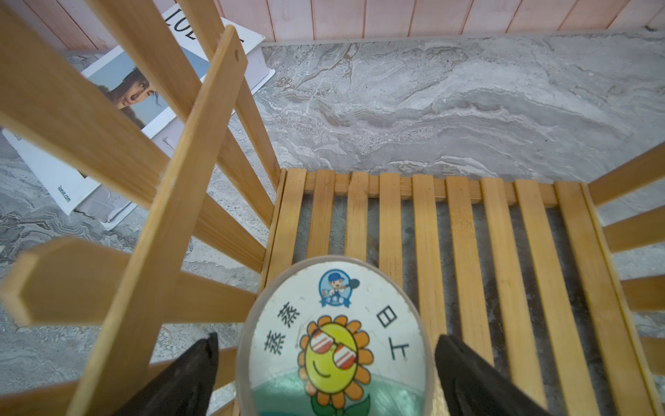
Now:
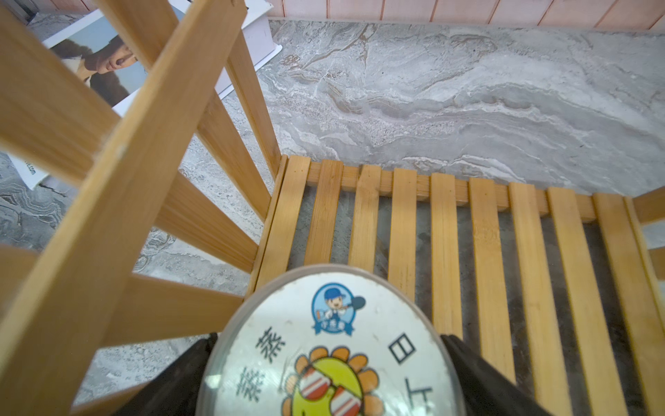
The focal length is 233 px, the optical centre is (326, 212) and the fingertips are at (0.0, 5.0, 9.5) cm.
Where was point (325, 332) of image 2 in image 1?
[329, 305]
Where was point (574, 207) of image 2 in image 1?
[538, 195]
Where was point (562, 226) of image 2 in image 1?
[528, 212]
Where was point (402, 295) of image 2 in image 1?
[388, 278]
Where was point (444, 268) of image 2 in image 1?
[427, 257]
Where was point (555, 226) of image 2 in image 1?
[522, 213]
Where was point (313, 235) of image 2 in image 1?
[312, 237]
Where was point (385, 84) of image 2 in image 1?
[369, 98]
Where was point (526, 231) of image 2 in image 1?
[497, 219]
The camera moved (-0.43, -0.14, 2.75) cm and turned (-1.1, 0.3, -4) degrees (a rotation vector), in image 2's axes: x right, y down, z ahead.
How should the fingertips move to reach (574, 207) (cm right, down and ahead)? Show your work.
In image 1: (538, 195)
Lens distortion: small
With the camera's turn undone = (538, 195) rotated by (1.1, -0.3, 4) degrees = (537, 205)
Parallax in x = 537 − 574 = -37 px
Pixels from centre = 537 − 326 = 211 px
Depth = (focal length × move right − pixels from centre × move ahead) / parallax = (233 × (-0.43) − 211 × 2.75) / (-37) = (-100.19 − 580.25) / (-37) = -680.44 / (-37) = 18.4 cm
Right of the camera = (x − centre x) × depth / focal length = (574 − 326) × 18.4 / 233 = 19.6 cm
Down from the camera = (y − centre y) × depth / focal length = (207 − 212) × 18.4 / 233 = -0.4 cm
Offset = (right, down, depth) − fingertips = (19.6, -0.4, 18.4) − (0.0, 5.0, 9.5) = (19.6, -5.4, 8.9) cm
Between the fingers? no
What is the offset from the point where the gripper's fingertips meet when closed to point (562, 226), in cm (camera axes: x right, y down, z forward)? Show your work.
In image 1: (528, 212)
Lens distortion: small
With the camera's turn undone = (528, 212) rotated by (1.1, -0.3, 4) degrees = (525, 222)
Parallax in x = 525 − 562 = -37 px
Pixels from centre = 525 − 326 = 199 px
Depth = (focal length × move right − pixels from centre × move ahead) / parallax = (233 × (-0.43) − 199 × 2.75) / (-37) = (-100.19 − 547.25) / (-37) = -647.44 / (-37) = 17.5 cm
Right of the camera ≈ 17.8 cm
Down from the camera ≈ 0.9 cm
Offset = (right, down, depth) − fingertips = (17.8, 0.9, 17.5) − (0.0, 5.0, 9.5) = (17.8, -4.1, 8.0) cm
Between the fingers? no
